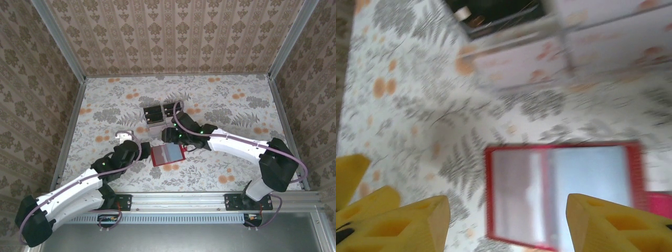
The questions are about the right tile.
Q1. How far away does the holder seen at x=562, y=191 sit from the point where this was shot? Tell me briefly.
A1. The depth of the holder seen at x=562, y=191 is 20.1 cm.

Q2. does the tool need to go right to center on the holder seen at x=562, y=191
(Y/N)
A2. Y

